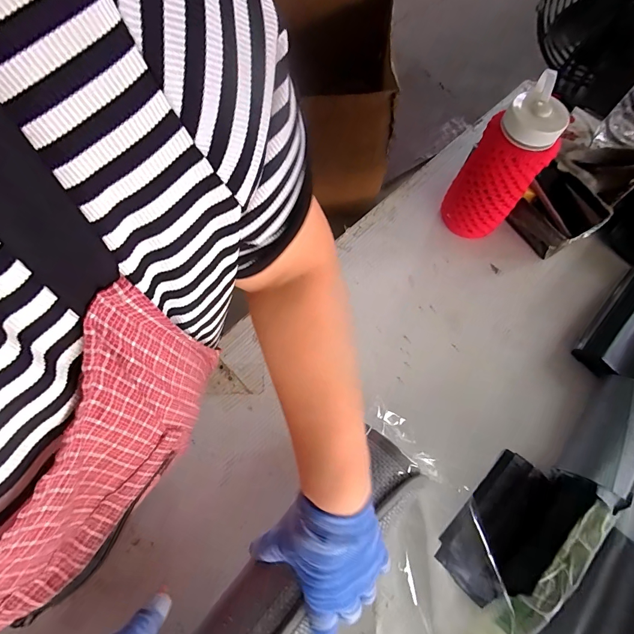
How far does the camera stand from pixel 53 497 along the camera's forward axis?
172 millimetres

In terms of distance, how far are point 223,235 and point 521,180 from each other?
0.45 meters

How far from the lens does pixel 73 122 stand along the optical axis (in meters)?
0.12

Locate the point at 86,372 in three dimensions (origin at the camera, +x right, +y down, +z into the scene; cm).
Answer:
(-10.5, 2.5, 16.6)

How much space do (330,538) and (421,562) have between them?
0.690 feet

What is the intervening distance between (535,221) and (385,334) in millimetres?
295

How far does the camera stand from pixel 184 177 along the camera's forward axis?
15.7cm

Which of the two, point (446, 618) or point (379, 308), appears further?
point (379, 308)

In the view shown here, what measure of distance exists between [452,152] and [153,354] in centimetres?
63.7

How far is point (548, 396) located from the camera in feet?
1.71

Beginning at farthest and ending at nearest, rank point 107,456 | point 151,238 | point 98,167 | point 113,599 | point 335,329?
point 113,599 > point 335,329 > point 107,456 > point 151,238 > point 98,167

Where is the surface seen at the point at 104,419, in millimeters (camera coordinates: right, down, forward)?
(-110, 53, 188)

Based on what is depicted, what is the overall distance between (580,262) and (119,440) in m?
0.68

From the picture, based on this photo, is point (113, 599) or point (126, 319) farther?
point (113, 599)

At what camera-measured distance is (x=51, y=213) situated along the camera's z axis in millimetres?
135

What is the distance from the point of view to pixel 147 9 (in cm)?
12.4

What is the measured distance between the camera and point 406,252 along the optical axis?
59.0 centimetres

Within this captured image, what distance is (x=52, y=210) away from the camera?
13.5cm

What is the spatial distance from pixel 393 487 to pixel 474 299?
12.65 inches

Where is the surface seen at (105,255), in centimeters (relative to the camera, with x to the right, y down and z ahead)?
(-9.0, -2.6, 15.6)

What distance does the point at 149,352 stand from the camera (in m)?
0.20

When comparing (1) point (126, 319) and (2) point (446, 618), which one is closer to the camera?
(1) point (126, 319)

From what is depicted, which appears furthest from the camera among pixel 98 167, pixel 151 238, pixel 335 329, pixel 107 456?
pixel 335 329
